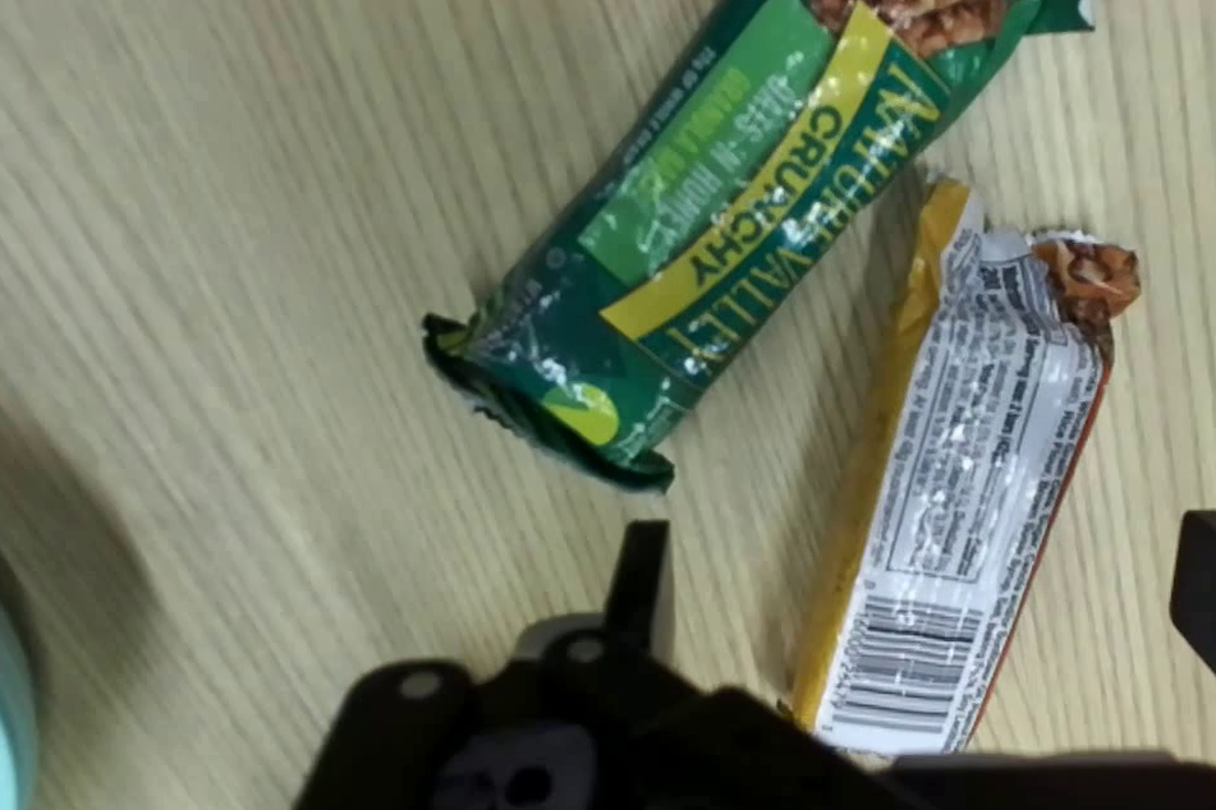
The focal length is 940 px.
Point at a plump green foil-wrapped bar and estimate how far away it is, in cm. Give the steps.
Location: (716, 243)
Opposite edges: (656, 92), (829, 249)
Span in pixels = sqrt((829 - 656)^2 + (249 - 92)^2) = 234 px
Actual span ≈ 3.9 cm
Distance from the camera = focal length * actual span / span in pixels = 940 * 3.9 / 234 = 15.7 cm
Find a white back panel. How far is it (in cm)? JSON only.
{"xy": [969, 470], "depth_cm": 17.7}
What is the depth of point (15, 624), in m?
0.197
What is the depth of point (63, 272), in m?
0.171
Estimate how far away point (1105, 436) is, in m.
0.206
